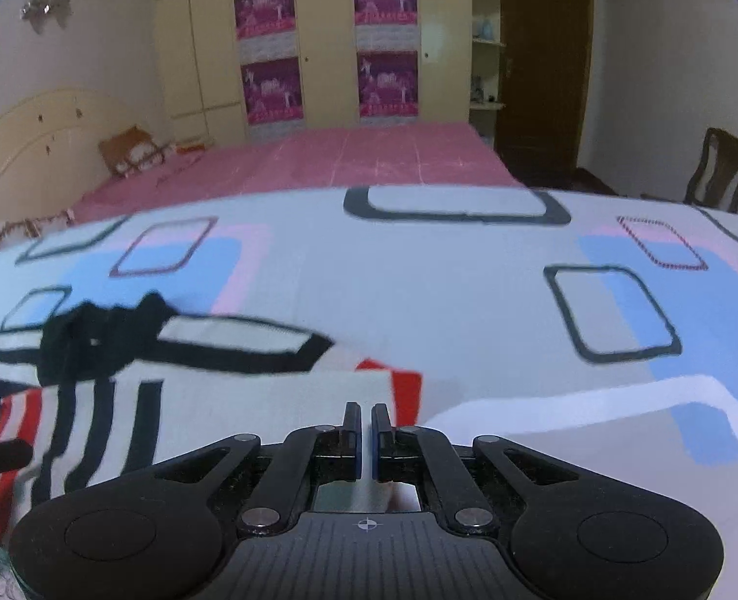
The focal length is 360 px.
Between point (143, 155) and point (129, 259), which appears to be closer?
point (129, 259)

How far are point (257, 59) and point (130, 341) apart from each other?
2472 millimetres

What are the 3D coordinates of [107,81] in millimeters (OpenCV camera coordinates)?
(-1477, -1285, 1373)

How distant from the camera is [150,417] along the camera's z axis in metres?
0.18

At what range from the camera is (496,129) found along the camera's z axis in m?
2.71

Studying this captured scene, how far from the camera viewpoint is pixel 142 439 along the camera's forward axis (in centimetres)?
16.6

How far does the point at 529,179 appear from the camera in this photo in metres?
2.63

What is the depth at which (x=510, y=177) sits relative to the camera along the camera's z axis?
44.84 inches

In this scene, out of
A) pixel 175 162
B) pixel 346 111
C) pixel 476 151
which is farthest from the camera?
pixel 346 111

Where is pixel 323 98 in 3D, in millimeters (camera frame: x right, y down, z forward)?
(-304, -1373, 2182)

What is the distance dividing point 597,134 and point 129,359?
3.61 m

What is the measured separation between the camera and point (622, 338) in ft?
0.72

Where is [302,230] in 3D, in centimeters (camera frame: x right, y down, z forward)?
(-6.6, -7.0, 35.3)

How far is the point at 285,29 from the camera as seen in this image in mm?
1851

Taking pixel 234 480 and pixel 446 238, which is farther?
pixel 446 238

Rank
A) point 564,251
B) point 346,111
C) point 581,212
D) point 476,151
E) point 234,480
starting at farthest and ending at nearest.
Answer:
point 346,111, point 476,151, point 581,212, point 564,251, point 234,480

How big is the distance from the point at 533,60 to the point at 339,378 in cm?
324.6

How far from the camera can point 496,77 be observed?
2.41 m

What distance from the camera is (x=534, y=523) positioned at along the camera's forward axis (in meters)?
0.05

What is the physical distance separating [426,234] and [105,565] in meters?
0.33

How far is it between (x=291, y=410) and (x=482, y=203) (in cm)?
32.3

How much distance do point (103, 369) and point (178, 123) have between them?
8.795 ft

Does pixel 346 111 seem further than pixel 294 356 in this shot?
Yes
